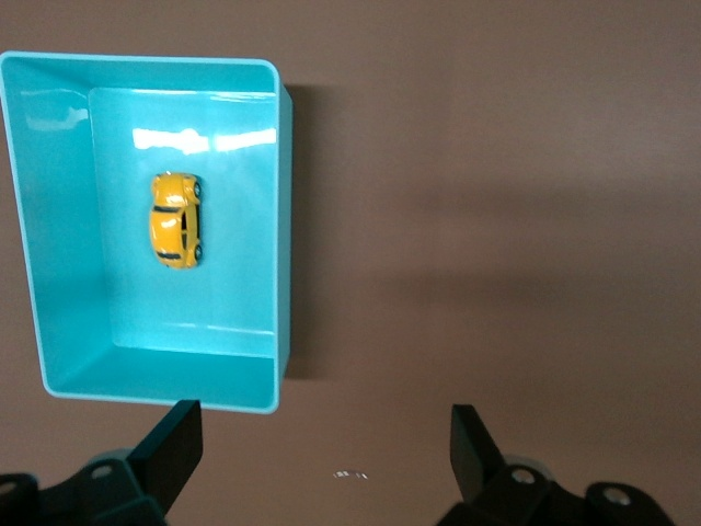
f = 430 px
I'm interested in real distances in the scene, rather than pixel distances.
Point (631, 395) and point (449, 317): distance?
237 mm
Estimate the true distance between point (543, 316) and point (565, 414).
131 mm
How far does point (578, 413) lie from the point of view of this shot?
505 mm
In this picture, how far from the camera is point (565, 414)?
506 mm
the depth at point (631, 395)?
495 mm
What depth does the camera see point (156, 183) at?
446 mm
